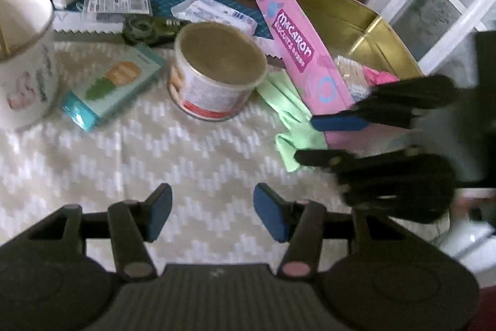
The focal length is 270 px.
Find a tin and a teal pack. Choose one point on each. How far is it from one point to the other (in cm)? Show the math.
Tin: pixel (217, 72), depth ~ 22.0 cm
Teal pack: pixel (113, 88), depth ~ 22.6 cm
Gap in the image plane ~ 9.3 cm
Depth gap = 22.6 - 22.0 = 0.6 cm
Total distance = sqrt(gap in the image plane**2 + depth gap**2) = sqrt(9.3**2 + 0.6**2) = 9.3 cm
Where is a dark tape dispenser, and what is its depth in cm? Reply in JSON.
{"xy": [146, 29], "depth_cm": 27.9}
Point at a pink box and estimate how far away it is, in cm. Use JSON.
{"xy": [304, 56], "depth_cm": 31.3}
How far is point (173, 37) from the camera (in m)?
0.30
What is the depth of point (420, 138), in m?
0.14
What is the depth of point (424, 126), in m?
0.15
